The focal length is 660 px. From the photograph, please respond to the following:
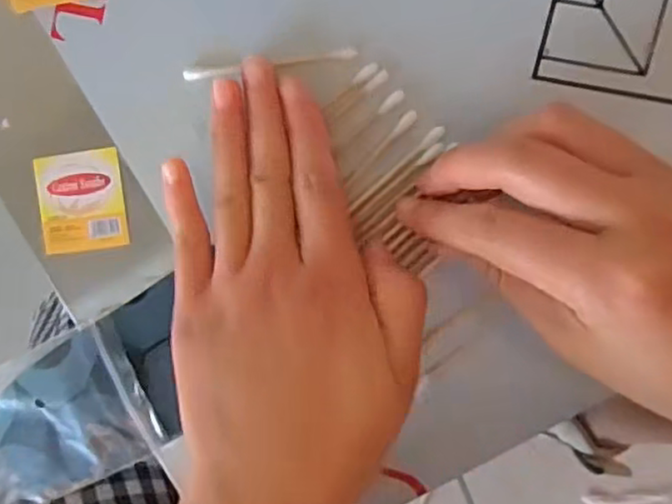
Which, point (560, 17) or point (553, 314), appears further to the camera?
point (560, 17)

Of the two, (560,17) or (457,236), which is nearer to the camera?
(457,236)

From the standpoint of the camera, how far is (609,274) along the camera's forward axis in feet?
0.687

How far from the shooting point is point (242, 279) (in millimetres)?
249

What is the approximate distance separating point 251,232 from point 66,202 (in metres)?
0.089

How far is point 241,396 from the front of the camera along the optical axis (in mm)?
230

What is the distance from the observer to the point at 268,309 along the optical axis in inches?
9.52

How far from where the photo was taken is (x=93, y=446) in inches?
11.49

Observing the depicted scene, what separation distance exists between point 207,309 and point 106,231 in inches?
2.55

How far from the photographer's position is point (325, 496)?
8.78 inches

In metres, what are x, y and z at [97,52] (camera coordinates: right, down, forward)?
(-0.103, -0.086, 0.265)

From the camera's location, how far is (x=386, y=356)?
23.8cm

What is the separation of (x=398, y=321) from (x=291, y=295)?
39mm

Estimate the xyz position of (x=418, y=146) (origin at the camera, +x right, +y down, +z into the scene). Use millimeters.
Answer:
(31, -44, 270)

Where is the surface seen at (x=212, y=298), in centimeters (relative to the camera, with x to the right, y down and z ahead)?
(-4.9, 1.7, 25.2)

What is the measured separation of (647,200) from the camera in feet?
0.695

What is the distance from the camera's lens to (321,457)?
0.224m

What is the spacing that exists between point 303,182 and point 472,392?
0.113 meters

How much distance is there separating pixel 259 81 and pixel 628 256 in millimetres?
144

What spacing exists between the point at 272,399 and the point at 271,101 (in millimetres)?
115
